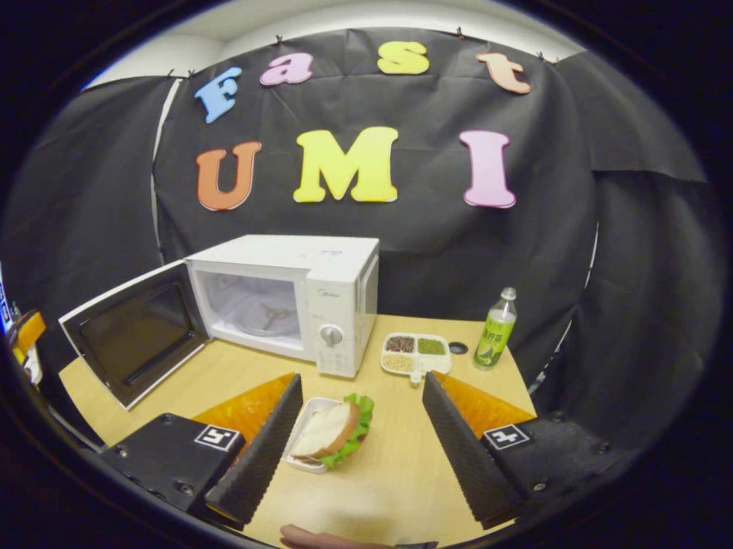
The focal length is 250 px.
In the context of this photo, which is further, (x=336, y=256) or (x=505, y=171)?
(x=505, y=171)

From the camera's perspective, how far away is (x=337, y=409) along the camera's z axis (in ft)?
0.854

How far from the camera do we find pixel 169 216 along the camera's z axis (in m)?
0.818

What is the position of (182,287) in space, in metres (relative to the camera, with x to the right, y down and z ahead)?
(-0.436, 0.033, 0.462)

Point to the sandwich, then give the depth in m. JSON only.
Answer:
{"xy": [330, 430], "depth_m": 0.224}

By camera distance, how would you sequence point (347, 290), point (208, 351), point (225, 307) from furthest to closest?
point (225, 307) > point (208, 351) > point (347, 290)

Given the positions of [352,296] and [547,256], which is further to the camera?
[547,256]

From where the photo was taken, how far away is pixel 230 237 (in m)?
0.875

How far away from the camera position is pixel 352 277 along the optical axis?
403 millimetres

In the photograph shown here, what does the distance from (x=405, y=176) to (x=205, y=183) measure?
78.7 centimetres

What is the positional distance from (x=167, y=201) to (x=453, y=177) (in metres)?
1.182

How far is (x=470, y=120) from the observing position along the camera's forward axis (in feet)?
2.044

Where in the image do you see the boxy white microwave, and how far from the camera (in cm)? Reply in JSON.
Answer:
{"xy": [298, 293], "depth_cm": 44.5}

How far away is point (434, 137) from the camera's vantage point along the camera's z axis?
0.672 metres

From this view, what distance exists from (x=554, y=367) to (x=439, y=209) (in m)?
0.871

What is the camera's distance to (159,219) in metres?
0.818

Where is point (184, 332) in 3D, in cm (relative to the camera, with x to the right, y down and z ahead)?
(-45.2, 16.1, 46.9)

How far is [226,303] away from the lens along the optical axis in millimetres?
612

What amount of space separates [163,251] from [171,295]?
73.9 cm
